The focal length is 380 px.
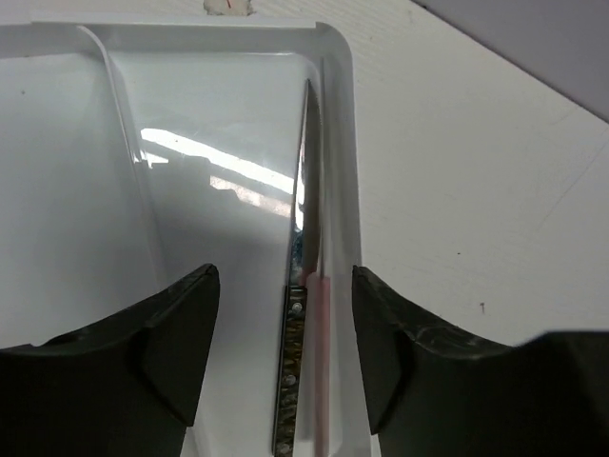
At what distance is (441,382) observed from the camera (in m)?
0.06

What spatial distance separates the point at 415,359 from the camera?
66 mm

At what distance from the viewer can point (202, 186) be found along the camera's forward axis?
0.20 meters

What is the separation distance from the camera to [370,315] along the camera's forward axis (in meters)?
0.11

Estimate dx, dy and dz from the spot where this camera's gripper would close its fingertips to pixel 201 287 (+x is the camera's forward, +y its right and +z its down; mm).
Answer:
(-27, -26, 1)

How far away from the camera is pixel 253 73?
0.668 ft

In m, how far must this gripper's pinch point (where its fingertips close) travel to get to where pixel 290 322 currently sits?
0.08

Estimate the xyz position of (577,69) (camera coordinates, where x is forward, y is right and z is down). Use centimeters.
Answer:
(24.3, 18.4, -10.7)

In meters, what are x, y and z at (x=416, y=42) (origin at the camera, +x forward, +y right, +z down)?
(0.233, 0.075, -0.119)

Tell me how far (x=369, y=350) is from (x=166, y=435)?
5.8cm

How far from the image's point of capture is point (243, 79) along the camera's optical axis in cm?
20.2

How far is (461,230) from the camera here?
0.26 m

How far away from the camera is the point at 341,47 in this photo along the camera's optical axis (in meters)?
0.18

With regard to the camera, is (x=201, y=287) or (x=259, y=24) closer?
(x=201, y=287)

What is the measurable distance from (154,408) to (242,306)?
0.13 metres

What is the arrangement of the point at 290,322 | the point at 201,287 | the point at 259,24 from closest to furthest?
the point at 201,287
the point at 259,24
the point at 290,322

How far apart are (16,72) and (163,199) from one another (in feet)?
0.28

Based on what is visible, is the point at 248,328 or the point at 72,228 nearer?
the point at 72,228

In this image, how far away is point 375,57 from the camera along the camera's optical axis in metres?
0.23

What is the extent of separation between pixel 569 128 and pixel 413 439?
299mm

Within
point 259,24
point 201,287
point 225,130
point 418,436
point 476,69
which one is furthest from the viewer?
point 476,69

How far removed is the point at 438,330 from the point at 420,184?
182 mm

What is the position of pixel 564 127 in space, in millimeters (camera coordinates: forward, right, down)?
(277, 201, -79)

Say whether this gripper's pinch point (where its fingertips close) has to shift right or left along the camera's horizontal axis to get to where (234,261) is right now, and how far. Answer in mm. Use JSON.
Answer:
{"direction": "left", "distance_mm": 30}

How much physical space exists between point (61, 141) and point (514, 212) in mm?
293

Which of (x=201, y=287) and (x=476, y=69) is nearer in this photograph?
(x=201, y=287)

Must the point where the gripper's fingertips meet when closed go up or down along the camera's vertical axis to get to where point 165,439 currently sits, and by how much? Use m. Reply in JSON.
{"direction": "down", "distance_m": 0.035}
